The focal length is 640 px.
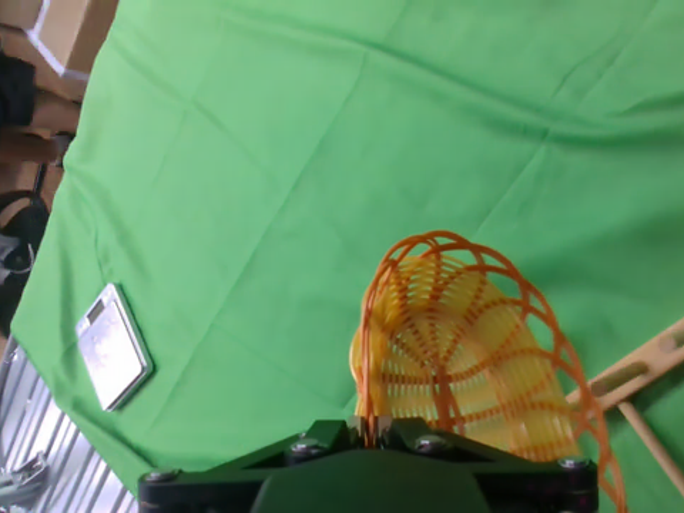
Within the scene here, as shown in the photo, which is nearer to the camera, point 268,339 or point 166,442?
point 268,339

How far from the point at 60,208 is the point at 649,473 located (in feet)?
2.51

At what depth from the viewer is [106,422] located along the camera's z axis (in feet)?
2.71

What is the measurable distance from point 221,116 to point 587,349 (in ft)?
1.44

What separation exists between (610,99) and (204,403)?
50.8 centimetres

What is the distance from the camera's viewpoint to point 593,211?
1.442 feet

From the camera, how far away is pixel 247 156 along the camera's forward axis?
660mm

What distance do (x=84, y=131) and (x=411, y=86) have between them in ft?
1.61

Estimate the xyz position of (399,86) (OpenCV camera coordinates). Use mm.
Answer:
(49, -144, 541)

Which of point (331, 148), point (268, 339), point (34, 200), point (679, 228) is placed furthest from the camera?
point (34, 200)

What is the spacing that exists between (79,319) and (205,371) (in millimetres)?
252

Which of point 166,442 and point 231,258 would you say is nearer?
point 231,258

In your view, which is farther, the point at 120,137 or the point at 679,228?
the point at 120,137

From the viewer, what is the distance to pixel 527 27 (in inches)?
18.41

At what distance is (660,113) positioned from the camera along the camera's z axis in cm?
41.1

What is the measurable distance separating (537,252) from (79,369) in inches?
25.23

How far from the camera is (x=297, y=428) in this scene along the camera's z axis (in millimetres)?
623

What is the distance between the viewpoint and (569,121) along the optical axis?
1.475 ft

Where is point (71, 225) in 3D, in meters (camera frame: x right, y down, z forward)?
(-0.351, -0.040, 0.864)

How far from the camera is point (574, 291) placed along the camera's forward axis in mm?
449

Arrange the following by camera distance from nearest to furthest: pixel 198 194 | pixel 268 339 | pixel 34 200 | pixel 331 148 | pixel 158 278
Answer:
pixel 331 148 < pixel 268 339 < pixel 198 194 < pixel 158 278 < pixel 34 200

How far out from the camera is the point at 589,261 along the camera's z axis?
1.451ft

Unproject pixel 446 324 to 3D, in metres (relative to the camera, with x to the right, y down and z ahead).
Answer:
(0.041, 0.027, 0.251)
